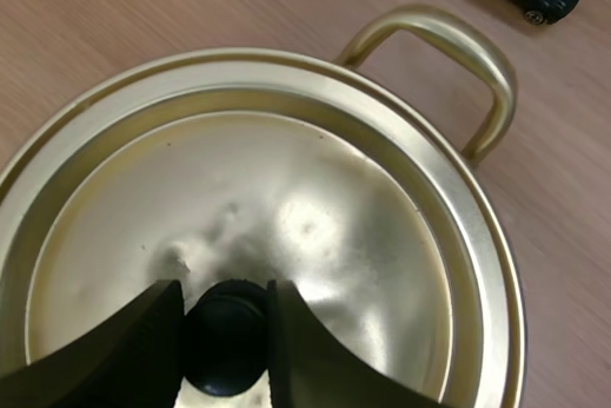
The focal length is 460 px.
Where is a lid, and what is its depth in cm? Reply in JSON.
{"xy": [207, 166], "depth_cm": 14.4}
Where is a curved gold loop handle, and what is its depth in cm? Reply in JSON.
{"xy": [447, 33], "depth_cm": 12.7}
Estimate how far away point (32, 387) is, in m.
0.067
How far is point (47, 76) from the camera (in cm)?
22.1
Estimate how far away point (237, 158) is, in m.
0.144
